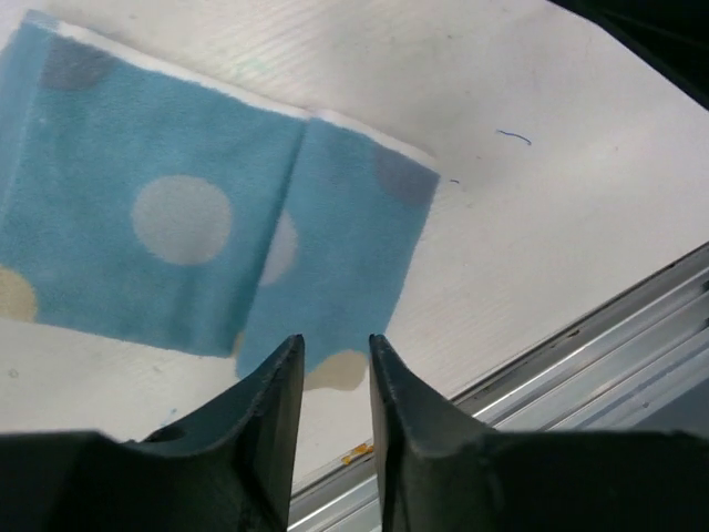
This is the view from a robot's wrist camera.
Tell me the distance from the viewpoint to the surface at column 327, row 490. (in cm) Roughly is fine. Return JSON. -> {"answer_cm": 28}
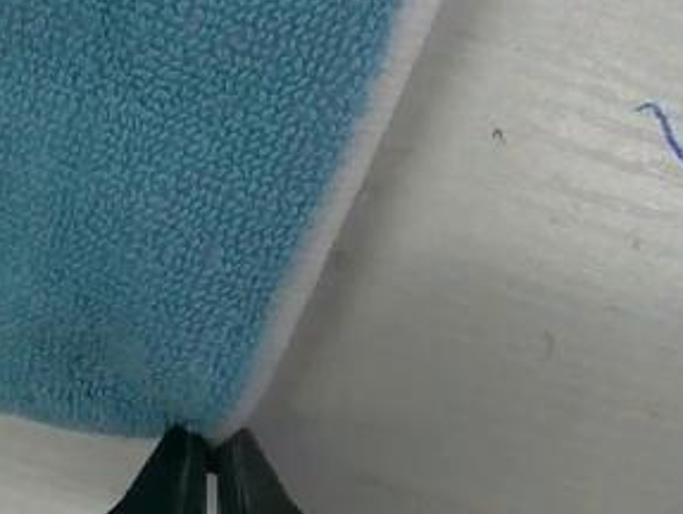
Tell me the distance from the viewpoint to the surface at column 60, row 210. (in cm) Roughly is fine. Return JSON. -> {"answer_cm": 12}
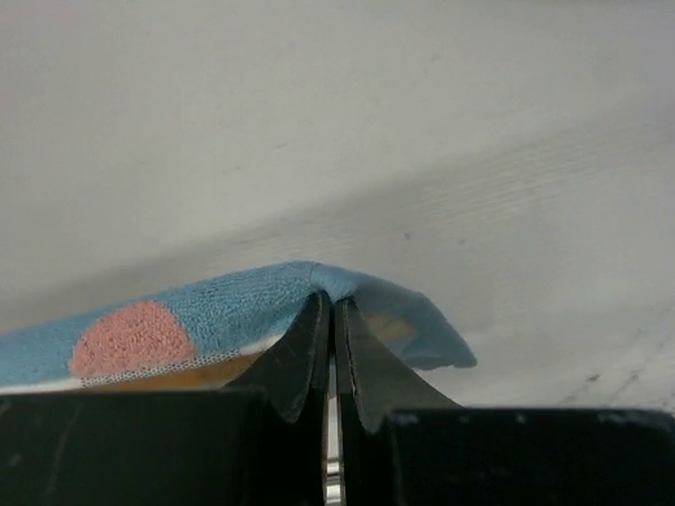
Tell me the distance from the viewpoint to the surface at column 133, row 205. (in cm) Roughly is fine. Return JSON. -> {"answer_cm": 52}
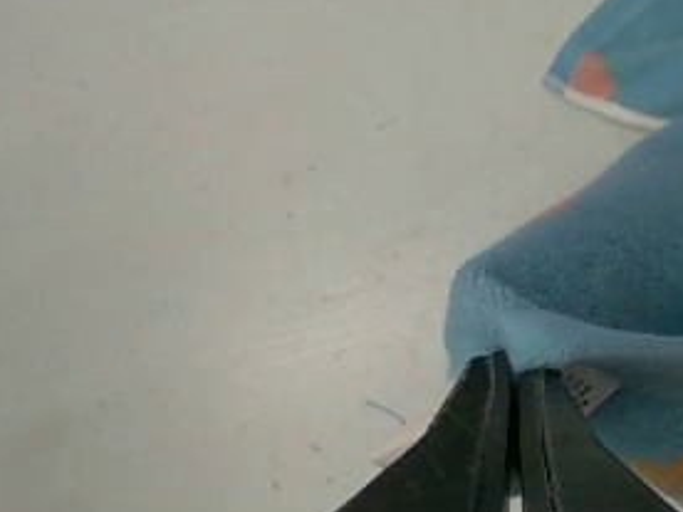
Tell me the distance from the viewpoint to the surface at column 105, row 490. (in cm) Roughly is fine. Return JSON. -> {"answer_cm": 57}
